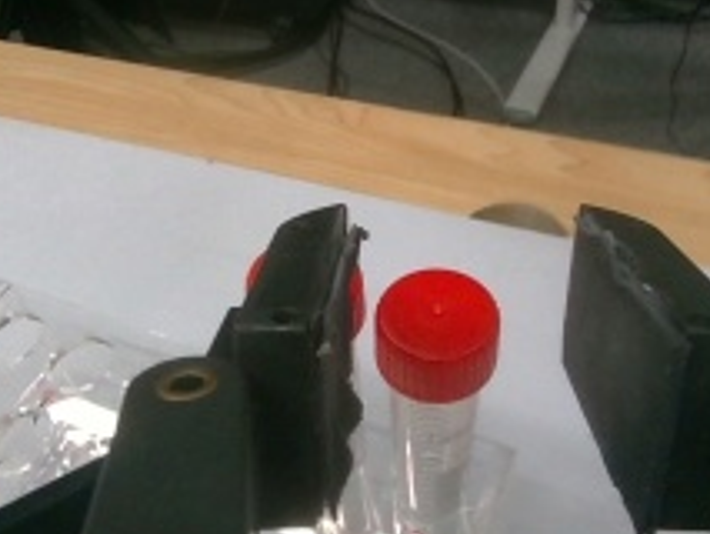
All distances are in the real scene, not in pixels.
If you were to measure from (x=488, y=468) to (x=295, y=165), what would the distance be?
0.258 meters

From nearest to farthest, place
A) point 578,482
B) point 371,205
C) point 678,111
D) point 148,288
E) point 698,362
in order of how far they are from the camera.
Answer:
point 698,362
point 578,482
point 148,288
point 371,205
point 678,111

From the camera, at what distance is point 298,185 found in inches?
13.61

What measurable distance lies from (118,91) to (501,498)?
0.386 meters

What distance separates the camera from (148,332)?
0.958 feet

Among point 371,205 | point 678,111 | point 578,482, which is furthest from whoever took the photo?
point 678,111

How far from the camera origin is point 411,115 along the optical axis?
0.412 meters

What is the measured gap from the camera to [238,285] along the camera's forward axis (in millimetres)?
304

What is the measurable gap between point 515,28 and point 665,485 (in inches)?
68.37

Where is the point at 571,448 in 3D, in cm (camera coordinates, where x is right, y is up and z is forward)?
(7.2, -6.0, 23.8)

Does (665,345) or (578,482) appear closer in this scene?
(665,345)

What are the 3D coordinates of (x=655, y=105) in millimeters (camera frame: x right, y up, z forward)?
(599, 323, 1401)

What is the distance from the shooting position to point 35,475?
17.3 cm

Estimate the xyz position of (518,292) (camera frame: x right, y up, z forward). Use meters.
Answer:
(0.065, -0.010, 0.287)

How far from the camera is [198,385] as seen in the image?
0.239 feet

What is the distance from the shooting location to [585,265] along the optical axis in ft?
0.314

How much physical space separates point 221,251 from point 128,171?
83mm

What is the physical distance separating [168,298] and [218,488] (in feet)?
0.834

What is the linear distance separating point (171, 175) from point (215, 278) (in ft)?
0.256

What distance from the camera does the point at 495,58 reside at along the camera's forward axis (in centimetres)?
158.9

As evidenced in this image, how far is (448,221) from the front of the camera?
12.58 inches

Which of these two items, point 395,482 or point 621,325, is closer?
point 621,325

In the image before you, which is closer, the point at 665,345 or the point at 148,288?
the point at 665,345
